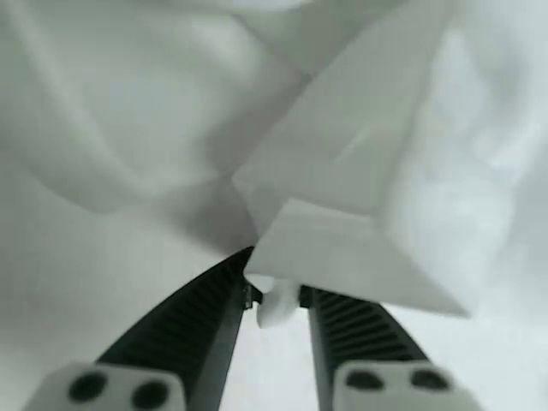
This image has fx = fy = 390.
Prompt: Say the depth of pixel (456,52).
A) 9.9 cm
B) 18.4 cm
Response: A) 9.9 cm

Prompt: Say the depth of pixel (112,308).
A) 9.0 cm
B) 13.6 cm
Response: B) 13.6 cm

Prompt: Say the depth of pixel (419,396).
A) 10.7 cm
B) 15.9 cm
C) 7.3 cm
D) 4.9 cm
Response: C) 7.3 cm

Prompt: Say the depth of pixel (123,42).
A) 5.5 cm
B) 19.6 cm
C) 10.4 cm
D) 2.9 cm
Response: C) 10.4 cm

